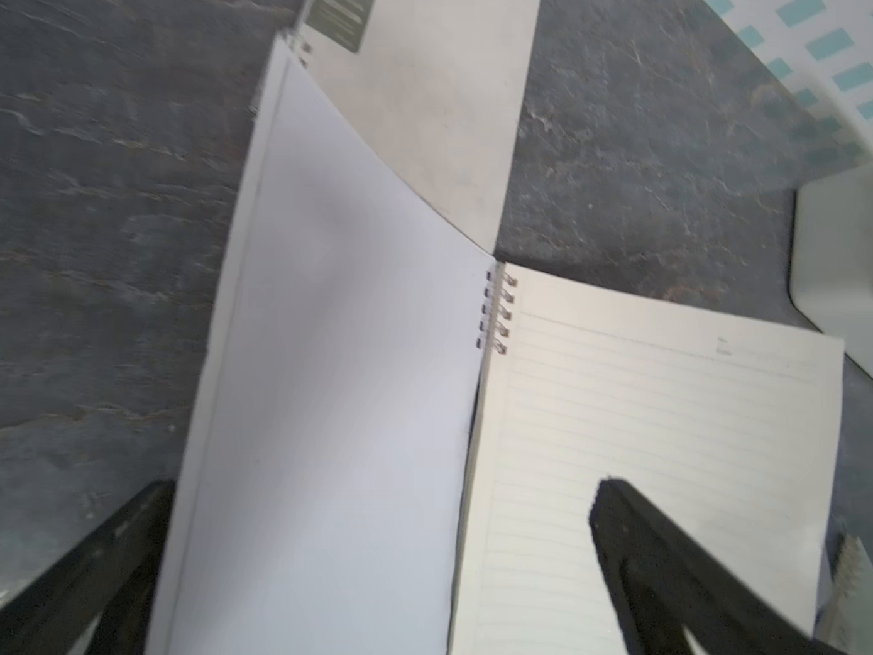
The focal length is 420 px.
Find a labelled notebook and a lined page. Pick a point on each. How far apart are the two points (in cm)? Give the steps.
Labelled notebook: at (418, 22), depth ≈ 26.3 cm
Lined page: at (682, 399), depth ≈ 24.5 cm
Difference across the image ≈ 26.3 cm
Depth difference = 26.3 - 24.5 = 1.8 cm
Total distance = √(difference across the image² + depth difference²) = √(26.3² + 1.8²) = 26.4 cm
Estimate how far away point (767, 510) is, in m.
0.235
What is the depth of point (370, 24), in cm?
24.8
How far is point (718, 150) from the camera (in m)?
0.398
